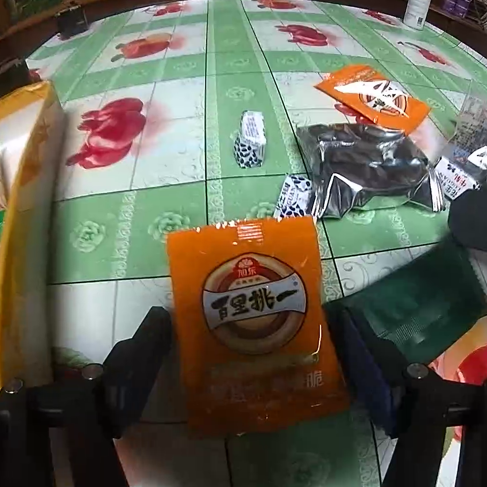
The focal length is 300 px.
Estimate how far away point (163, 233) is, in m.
0.150
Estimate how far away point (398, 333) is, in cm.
11.8
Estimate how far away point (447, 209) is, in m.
0.166
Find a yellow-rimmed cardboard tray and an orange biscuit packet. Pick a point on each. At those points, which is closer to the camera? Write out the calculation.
Yellow-rimmed cardboard tray: pixel (25, 122), depth: about 18.7 cm
Orange biscuit packet: pixel (258, 359), depth: about 9.9 cm
Compare the depths: 9.9 < 18.7
Closer to the camera: orange biscuit packet
